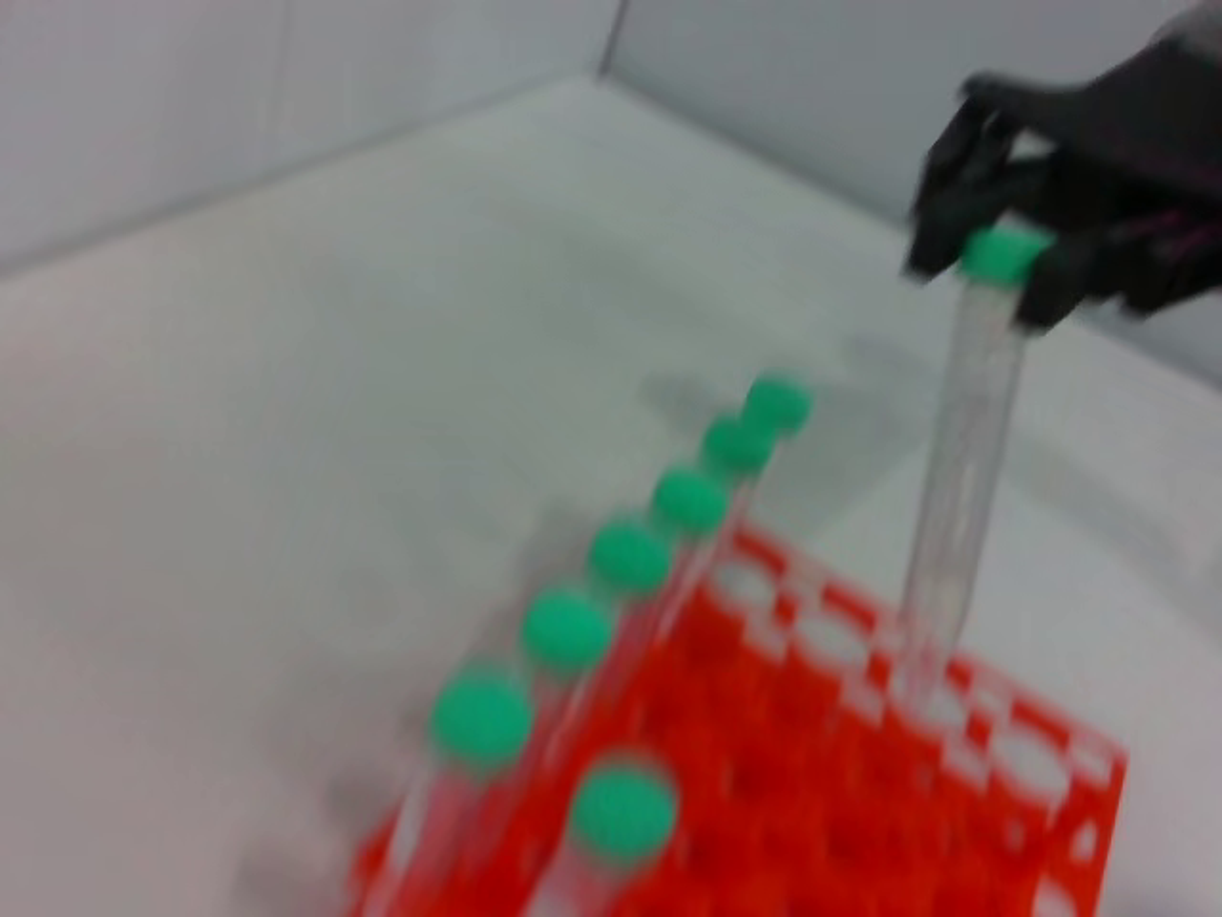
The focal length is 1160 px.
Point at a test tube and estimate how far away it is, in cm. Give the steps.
Pixel: (625, 803)
Edges: (565, 831), (646, 867)
Size in the image = sqrt((646 - 565)**2 + (867 - 831)**2) = 89 px
Real size ~ 1.7 cm
Depth = focal length * real size / size in the image = 1160 * 1.7 / 89 = 22.2 cm
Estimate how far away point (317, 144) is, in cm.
61.1
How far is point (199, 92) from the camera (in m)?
0.511
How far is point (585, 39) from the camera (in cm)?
82.2
